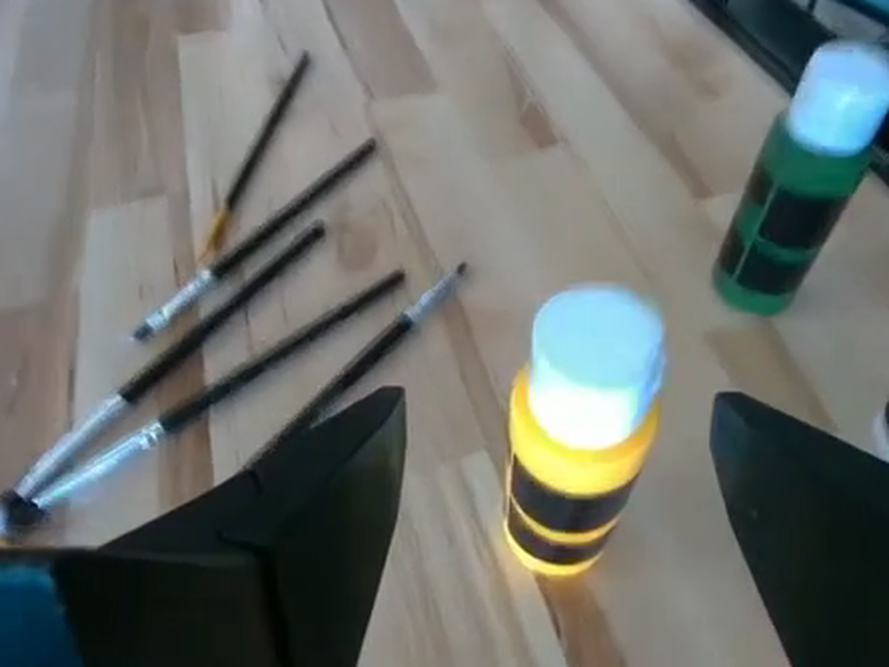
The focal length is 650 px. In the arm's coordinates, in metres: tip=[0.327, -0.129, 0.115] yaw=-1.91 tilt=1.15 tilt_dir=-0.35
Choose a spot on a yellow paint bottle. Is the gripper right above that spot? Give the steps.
Yellow paint bottle: pixel (586, 434)
Going straight down, the gripper lands at: (534, 646)
Gap right in the image ≈ 0.006 m
Gap up in the image ≈ 0.012 m
Image right, in the arm's axes = (cos(yaw), sin(yaw)) = (cos(-1.91), sin(-1.91)) = (-0.333, -0.943)
Image up, in the arm's axes = (-sin(yaw), cos(yaw)) = (0.943, -0.333)
Move = gap right * image right + gap up * image up = 0.006 * (-0.333, -0.943) + 0.012 * (0.943, -0.333) = (0.009, -0.010) m
Goal = tip + move = (0.327, -0.129) + (0.009, -0.010) = (0.336, -0.139) m
Distance to move = sqrt(0.009^2 + (-0.010)^2) = 0.013 m
Lined up (within 0.02 m)? 0.013 < 0.02, so yes
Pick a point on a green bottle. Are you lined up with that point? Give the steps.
Green bottle: pixel (802, 182)
Going straight down, the gripper lands at: (534, 646)
Gap right in the image ≈ 0.086 m
Gap up in the image ≈ 0.114 m
Image right, in the arm's axes = (cos(yaw), sin(yaw)) = (cos(-1.91), sin(-1.91)) = (-0.333, -0.943)
Image up, in the arm's axes = (-sin(yaw), cos(yaw)) = (0.943, -0.333)
Move = gap right * image right + gap up * image up = 0.086 * (-0.333, -0.943) + 0.114 * (0.943, -0.333) = (0.079, -0.119) m
Goal = tip + move = (0.327, -0.129) + (0.079, -0.119) = (0.406, -0.248) m
Distance to move = sqrt(0.079^2 + (-0.119)^2) = 0.143 m
Lined up (within 0.02 m)? 0.143 >= 0.02, so no
